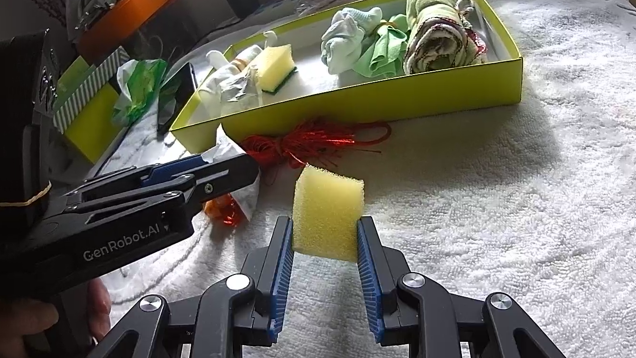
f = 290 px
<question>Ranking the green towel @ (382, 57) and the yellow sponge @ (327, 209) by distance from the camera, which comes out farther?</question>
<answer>green towel</answer>
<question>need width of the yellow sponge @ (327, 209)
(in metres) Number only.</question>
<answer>0.027</answer>
